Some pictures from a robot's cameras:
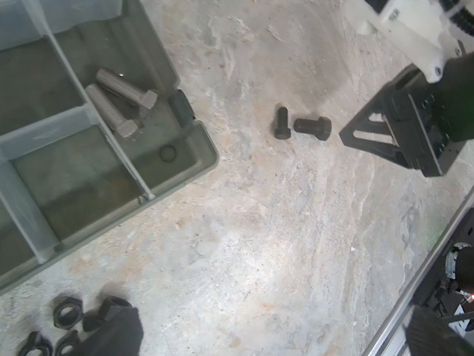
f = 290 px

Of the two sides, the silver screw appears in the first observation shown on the left.
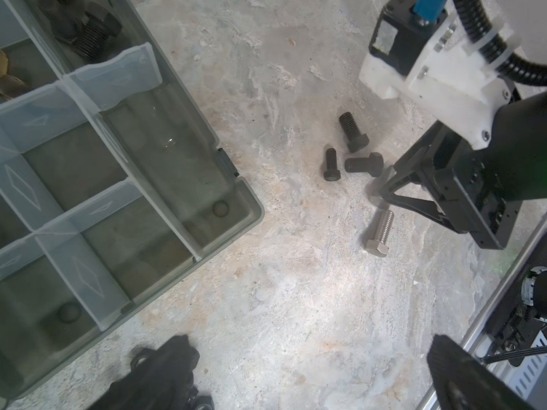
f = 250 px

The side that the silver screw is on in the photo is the right.
